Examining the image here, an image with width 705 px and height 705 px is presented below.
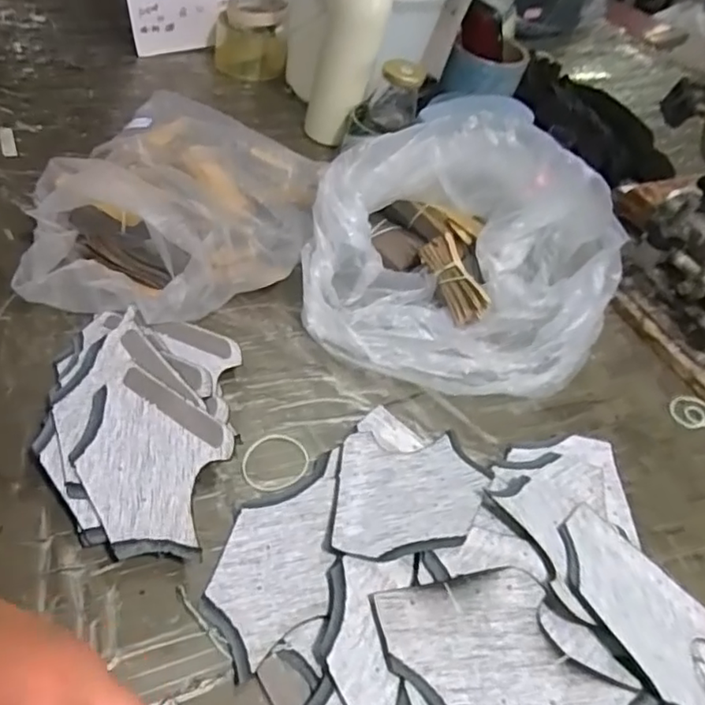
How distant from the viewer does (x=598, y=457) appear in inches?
21.02

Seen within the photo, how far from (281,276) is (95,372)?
19.2 cm

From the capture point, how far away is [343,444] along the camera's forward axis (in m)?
0.48

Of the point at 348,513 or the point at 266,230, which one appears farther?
the point at 266,230

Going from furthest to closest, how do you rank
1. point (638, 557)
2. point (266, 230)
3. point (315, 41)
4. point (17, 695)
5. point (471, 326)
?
point (315, 41)
point (471, 326)
point (266, 230)
point (638, 557)
point (17, 695)

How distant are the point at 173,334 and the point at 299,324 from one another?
0.384ft

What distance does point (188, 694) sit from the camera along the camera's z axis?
34.4cm

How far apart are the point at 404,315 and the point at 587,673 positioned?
0.964 feet

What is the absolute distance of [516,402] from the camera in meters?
0.56

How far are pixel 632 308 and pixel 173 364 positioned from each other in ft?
1.56

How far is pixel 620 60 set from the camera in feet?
3.80

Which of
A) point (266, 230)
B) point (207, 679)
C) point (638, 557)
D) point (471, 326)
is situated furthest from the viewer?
point (471, 326)

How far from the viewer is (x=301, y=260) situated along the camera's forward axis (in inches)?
22.22

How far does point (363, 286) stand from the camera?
0.57 metres

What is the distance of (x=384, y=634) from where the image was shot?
38.2cm

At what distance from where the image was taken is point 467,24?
775mm

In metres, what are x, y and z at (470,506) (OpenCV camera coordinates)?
(0.079, 0.109, 0.459)

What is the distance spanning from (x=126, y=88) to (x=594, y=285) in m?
0.62

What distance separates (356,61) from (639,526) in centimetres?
54.9

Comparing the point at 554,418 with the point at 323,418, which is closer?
the point at 323,418

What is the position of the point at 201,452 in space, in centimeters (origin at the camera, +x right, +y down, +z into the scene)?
(-10.9, 7.0, 42.0)

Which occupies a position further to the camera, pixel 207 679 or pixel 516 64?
pixel 516 64

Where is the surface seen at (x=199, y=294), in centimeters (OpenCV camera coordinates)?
(-13.3, -5.0, 50.3)
